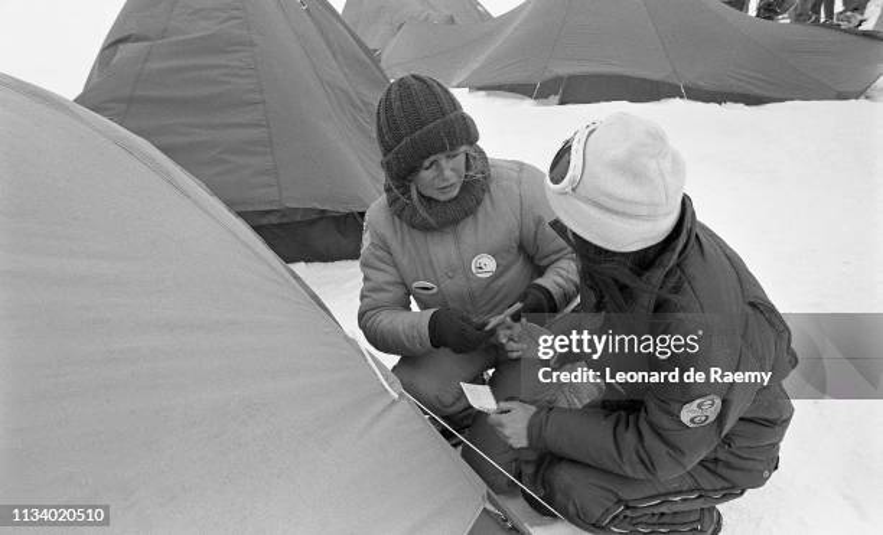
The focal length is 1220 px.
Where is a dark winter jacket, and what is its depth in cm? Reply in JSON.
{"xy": [684, 404], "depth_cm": 224.2}
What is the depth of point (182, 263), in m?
2.389
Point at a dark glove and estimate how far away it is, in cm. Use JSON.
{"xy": [456, 332], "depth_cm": 267.2}
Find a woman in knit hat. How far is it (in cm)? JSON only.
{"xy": [450, 248], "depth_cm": 279.7}
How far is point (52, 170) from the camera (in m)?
2.427
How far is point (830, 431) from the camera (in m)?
2.892
